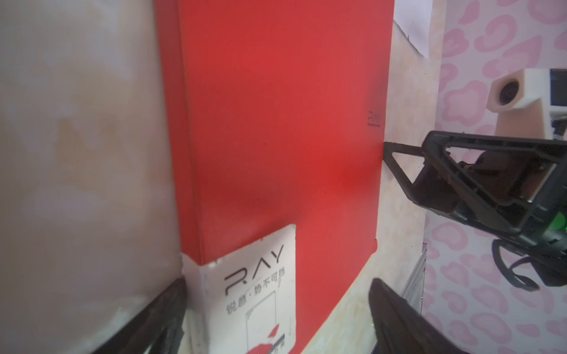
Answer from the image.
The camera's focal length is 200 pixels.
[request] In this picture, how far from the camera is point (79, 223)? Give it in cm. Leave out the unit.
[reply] 6.8
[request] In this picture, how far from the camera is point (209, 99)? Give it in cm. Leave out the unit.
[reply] 7.9
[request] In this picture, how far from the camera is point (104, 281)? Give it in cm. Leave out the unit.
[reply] 7.5
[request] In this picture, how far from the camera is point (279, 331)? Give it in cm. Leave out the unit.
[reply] 12.7
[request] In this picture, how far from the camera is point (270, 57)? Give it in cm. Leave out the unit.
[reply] 9.7
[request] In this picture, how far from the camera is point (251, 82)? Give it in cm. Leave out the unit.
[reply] 9.1
